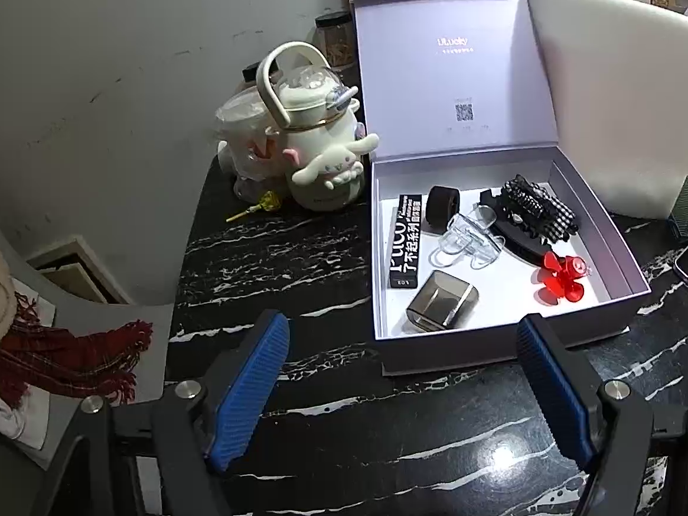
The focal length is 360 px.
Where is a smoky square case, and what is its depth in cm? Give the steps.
Position in the image: (440, 302)
Edge pixels: (419, 288), (463, 319)
Size in the image = √((463 − 419)² + (319 − 288)²) = 54 px
Physical size ≈ 4.4 cm
Distance = focal length × physical size / size in the image = 360 × 4.4 / 54 = 29.3 cm
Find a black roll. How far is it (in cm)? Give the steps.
Position in the image: (443, 206)
Edge pixels: (438, 233), (445, 187)
Size in the image = √((445 − 438)² + (233 − 187)²) = 47 px
Physical size ≈ 5.0 cm
Distance = focal length × physical size / size in the image = 360 × 5.0 / 47 = 38.3 cm
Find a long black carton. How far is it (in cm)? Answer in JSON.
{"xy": [405, 242], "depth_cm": 35.3}
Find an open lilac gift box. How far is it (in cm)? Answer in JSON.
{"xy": [625, 256], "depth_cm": 27.3}
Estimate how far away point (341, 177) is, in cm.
37.7
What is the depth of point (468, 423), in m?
0.238
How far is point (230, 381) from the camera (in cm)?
7.6
